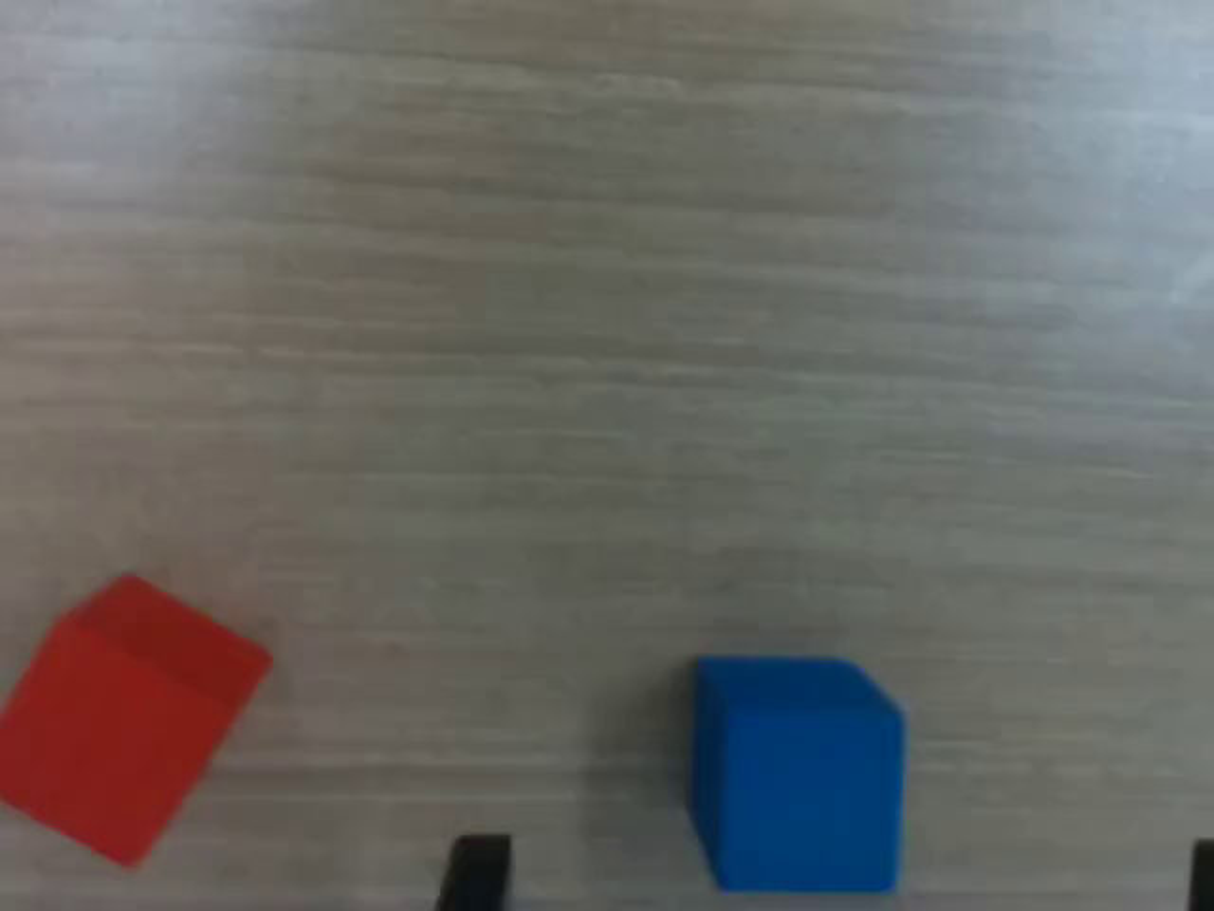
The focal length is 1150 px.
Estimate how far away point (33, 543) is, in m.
0.171
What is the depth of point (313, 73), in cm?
16.8
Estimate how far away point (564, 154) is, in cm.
17.2
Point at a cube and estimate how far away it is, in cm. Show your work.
Location: (799, 750)
Opposite edges: (693, 772), (902, 778)
Span in the image = √((902 − 693)² + (778 − 772)²) = 209 px
Physical span ≈ 3.1 cm
Depth = focal length × physical span ÷ span in the image = 1150 × 3.1 ÷ 209 = 17.1 cm
